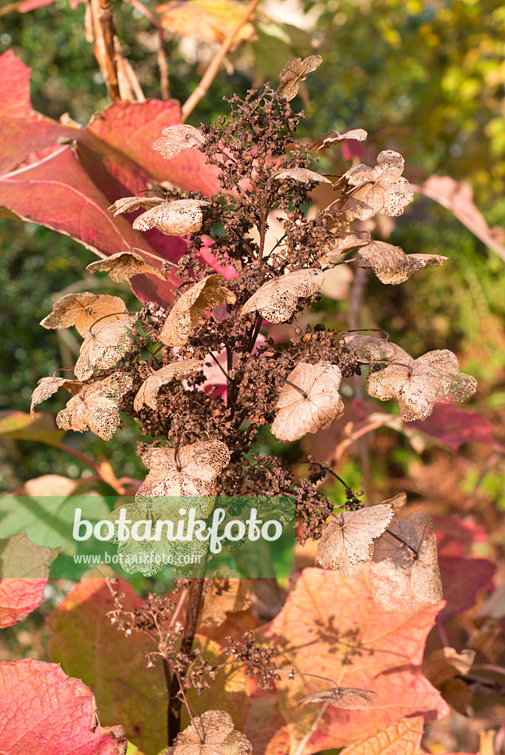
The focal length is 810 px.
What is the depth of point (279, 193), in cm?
26.8
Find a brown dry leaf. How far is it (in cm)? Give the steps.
Position in the image: (407, 565)
Edge pixels: (401, 611), (413, 511)
Size in pixels = sqrt((413 - 401)**2 + (611 - 511)**2) = 101 px
True size ~ 3.5 cm
Depth = focal length * true size / size in pixels = 810 * 3.5 / 101 = 28.1 cm
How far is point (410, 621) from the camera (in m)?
0.349
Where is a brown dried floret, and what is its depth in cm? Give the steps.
Position in the image: (84, 311)
Edge pixels: (40, 321), (124, 304)
Size in pixels = sqrt((124 - 40)**2 + (321 - 304)**2) = 86 px
True size ~ 3.0 cm
Depth = focal length * true size / size in pixels = 810 * 3.0 / 86 = 28.3 cm
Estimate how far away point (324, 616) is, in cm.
35.4
